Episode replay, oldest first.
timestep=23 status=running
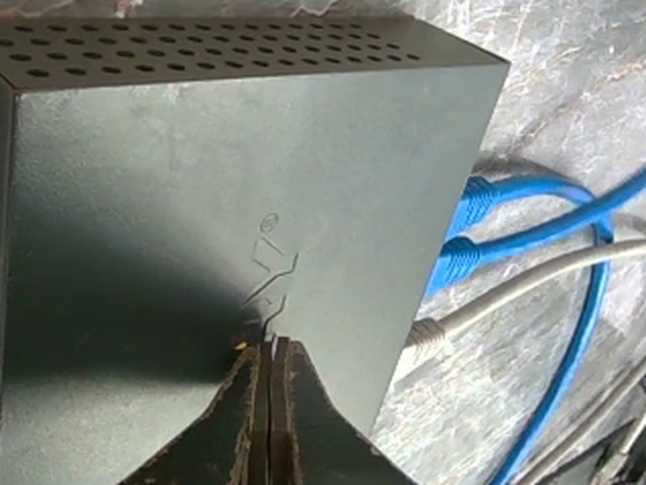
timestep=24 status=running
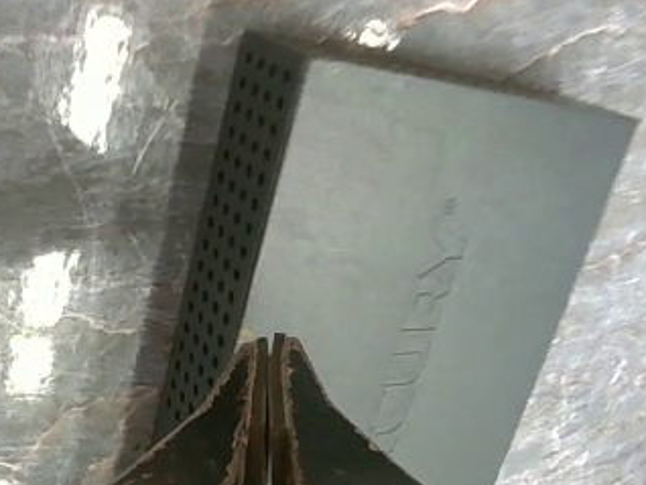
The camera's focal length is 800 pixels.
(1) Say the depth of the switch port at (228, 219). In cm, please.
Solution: 16.2 centimeters
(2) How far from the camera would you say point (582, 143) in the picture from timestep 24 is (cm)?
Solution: 19.1 centimeters
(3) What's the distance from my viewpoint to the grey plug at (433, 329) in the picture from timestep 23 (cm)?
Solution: 22.0 centimeters
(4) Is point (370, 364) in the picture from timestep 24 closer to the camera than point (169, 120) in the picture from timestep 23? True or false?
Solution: False
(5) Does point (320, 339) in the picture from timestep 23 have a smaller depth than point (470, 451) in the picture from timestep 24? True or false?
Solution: True
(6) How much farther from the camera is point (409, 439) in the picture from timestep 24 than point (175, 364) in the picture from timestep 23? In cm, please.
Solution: 6.9 centimeters
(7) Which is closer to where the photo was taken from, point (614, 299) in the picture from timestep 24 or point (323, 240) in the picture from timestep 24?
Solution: Point (323, 240) in the picture from timestep 24
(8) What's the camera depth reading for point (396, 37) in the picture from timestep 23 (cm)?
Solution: 15.1 centimeters
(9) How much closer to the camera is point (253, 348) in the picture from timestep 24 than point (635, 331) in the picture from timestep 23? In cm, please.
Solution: 28.1 centimeters
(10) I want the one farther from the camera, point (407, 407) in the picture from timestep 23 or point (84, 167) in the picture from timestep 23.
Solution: Point (407, 407) in the picture from timestep 23
